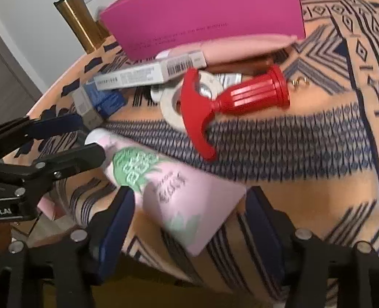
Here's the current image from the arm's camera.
Find the depth of the open pink box at (209, 3). Use centimeters. Roughly is fine. Digits only.
Answer: 22
Find the distance between the open pink box at (209, 3) and the spot at pixel (30, 65). Use centimeters. Roughly is fine. Digits only.
Answer: 148
how far apart the spot at pixel (13, 64) and the pink tube at (161, 190)
Use centimeters. Roughly is fine. Digits only.
Answer: 155
the depth at the pink tube at (161, 190) in centimeters? Roughly is fine. Digits only.
Answer: 14
